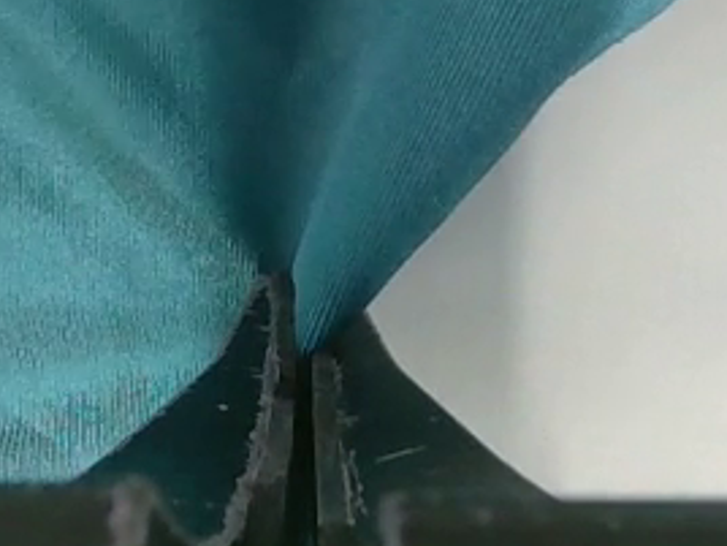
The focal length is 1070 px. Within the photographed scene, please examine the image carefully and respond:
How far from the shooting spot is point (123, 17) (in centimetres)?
14.6

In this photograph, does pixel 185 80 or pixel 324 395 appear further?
pixel 185 80

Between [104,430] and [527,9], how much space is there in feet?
0.316

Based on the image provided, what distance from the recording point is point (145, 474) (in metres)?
0.083

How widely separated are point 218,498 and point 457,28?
3.66 inches

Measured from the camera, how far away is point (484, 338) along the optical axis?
152 millimetres

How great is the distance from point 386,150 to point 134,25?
0.040 meters

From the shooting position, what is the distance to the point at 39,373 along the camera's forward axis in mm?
175

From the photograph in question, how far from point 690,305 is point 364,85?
5.4 centimetres

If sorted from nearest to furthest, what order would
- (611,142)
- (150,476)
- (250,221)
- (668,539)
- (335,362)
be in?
1. (668,539)
2. (150,476)
3. (335,362)
4. (611,142)
5. (250,221)

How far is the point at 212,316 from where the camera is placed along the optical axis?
164 mm

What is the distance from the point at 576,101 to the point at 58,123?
75mm

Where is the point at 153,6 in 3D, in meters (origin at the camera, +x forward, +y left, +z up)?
(0.146, 0.030, 0.037)

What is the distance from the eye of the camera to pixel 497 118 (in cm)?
15.2

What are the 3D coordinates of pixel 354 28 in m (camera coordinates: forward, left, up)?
(0.148, 0.001, 0.035)

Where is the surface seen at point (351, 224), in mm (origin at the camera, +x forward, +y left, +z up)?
(153, 2, 7)

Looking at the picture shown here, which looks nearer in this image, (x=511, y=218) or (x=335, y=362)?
(x=335, y=362)

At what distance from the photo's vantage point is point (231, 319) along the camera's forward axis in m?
0.163

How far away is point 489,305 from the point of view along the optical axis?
0.150 meters

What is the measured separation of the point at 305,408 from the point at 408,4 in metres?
0.071

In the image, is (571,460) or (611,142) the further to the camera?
(571,460)

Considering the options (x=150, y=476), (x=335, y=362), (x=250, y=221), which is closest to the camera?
(x=150, y=476)

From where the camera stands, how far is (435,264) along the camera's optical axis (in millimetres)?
150
